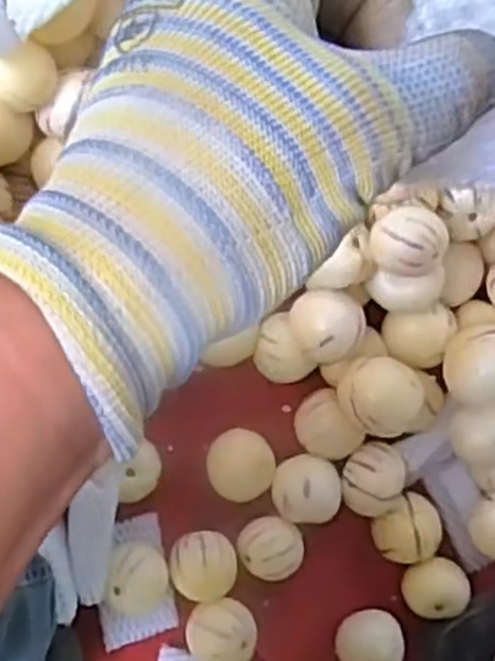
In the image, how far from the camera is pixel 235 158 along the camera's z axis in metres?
0.164

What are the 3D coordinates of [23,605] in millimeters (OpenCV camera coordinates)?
(-131, 161, 505)

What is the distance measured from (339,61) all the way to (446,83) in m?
0.029

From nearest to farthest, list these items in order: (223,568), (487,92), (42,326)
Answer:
(42,326)
(487,92)
(223,568)

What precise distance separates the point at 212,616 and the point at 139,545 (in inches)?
2.81

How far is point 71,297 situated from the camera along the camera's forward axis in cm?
15.7

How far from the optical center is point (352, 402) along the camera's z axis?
25.01 inches

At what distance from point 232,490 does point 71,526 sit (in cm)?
12.2

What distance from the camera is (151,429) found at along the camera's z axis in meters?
0.678

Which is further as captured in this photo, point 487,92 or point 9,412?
point 487,92

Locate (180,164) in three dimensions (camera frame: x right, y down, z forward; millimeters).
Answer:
(-13, -32, 163)

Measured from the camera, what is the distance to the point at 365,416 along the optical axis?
63.3cm

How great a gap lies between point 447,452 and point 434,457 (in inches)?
0.40

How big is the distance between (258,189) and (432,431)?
21.41 inches

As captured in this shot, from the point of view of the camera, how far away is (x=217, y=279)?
0.168 metres

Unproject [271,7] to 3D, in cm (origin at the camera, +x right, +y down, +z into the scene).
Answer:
(0.5, -6.7, 17.8)

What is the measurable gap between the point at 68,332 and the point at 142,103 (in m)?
0.047

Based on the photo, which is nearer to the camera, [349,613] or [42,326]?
[42,326]

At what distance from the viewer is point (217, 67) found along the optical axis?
0.168 m

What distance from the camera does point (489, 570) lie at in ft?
2.294

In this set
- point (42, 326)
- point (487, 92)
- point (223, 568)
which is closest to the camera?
point (42, 326)

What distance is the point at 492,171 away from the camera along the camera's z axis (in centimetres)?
23.0

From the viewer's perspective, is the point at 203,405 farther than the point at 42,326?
Yes
